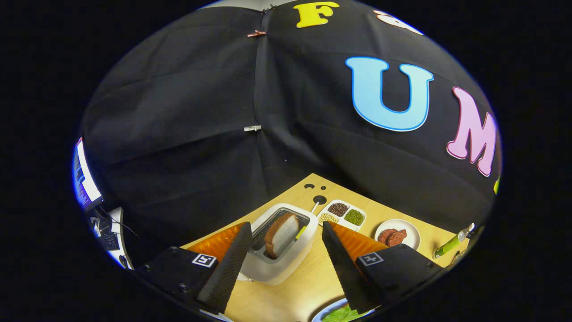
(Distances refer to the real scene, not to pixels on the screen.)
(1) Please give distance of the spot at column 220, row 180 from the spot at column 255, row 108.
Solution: around 507 millimeters
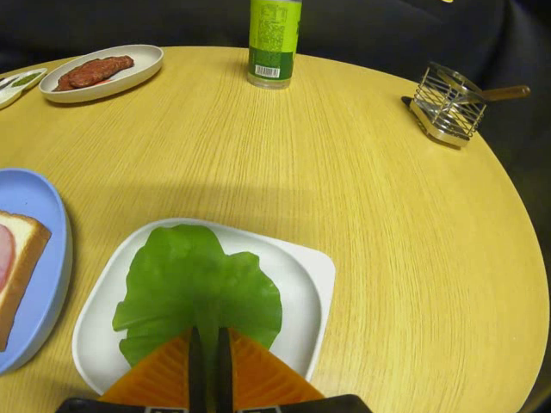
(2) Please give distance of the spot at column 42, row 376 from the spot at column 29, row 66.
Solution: around 769 millimeters
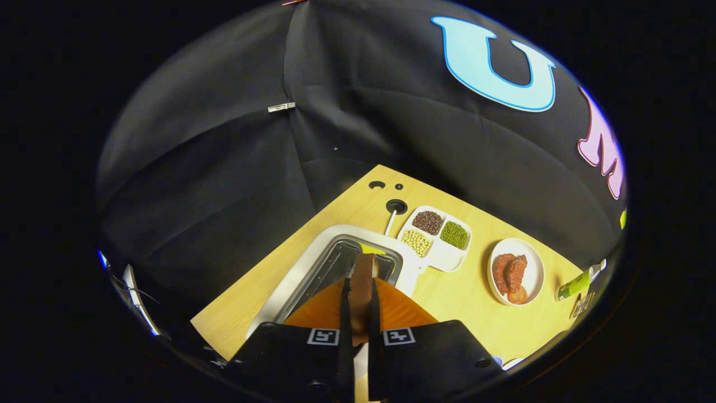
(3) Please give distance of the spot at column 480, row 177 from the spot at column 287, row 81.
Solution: around 740 millimeters
